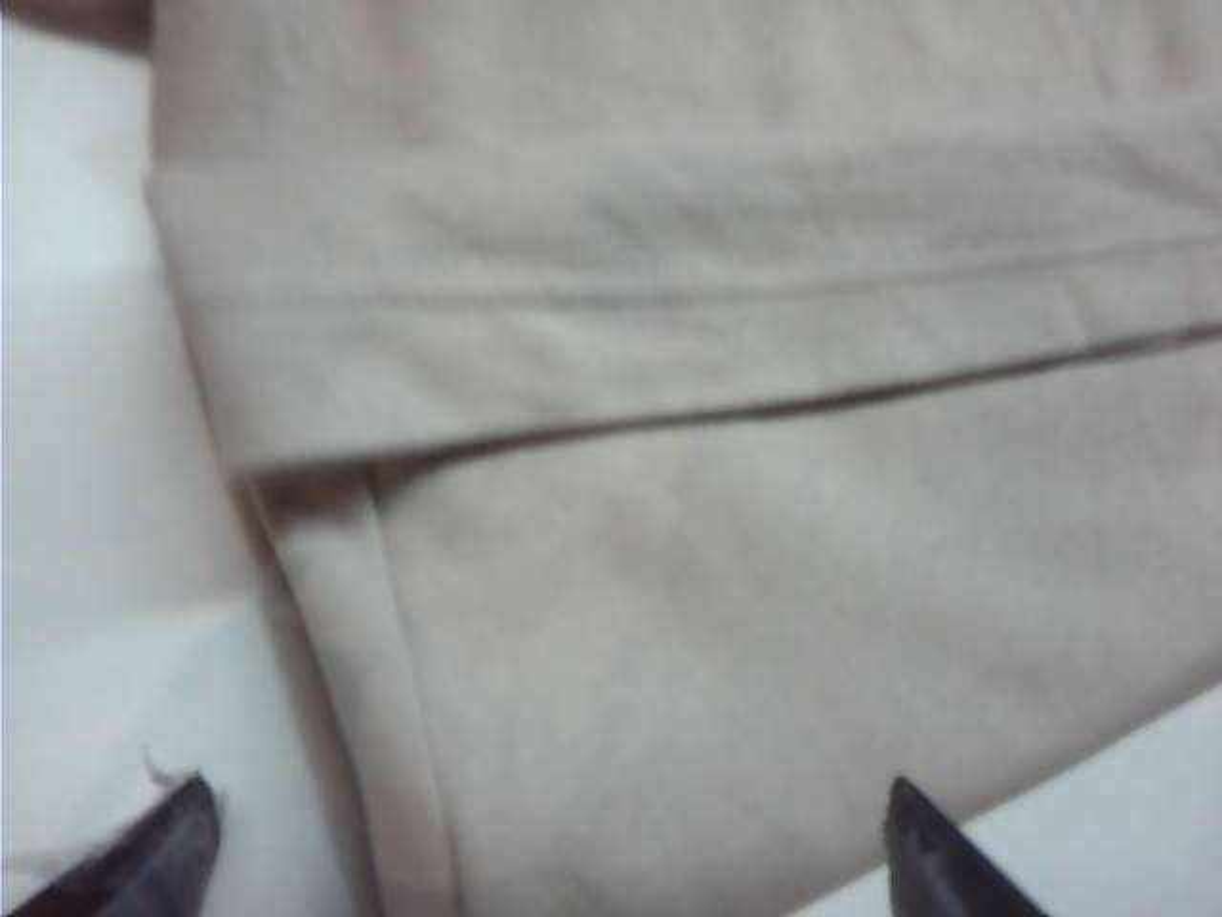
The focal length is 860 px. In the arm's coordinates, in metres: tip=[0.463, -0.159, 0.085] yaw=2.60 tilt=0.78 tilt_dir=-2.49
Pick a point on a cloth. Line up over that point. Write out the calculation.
Cloth: at (764, 575)
Spot straight below the gripper: (468, 755)
Error right in the image ≈ 0.052 m
Error up in the image ≈ 0.030 m
Image right, in the arm's axes = (cos(yaw), sin(yaw)) = (cos(2.60), sin(2.60)) = (-0.857, 0.516)
Image up, in the arm's axes = (-sin(yaw), cos(yaw)) = (-0.516, -0.857)
Move = error right * image right + error up * image up = 0.052 * (-0.857, 0.516) + 0.030 * (-0.516, -0.857) = (-0.060, 0.001) m
Goal = tip + move = (0.463, -0.159) + (-0.060, 0.001) = (0.403, -0.158) m
Distance to move = sqrt((-0.060)^2 + 0.001^2) = 0.060 m
Lined up to begin with (within 0.02 m)? 0.060 >= 0.02, so no
